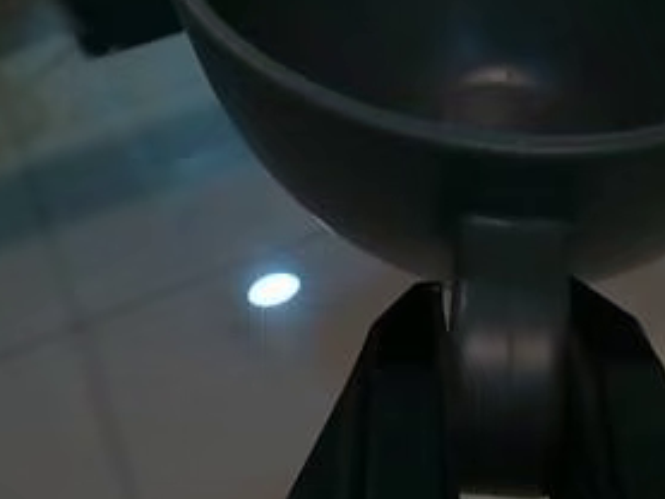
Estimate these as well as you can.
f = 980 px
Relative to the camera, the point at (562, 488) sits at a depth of 86 mm.
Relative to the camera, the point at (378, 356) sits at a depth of 88 mm.
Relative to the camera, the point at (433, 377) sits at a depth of 85 mm.
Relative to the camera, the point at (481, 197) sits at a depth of 91 mm.
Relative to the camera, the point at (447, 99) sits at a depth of 158 mm.
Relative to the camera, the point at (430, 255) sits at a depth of 104 mm.
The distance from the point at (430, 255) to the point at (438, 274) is 8 mm.
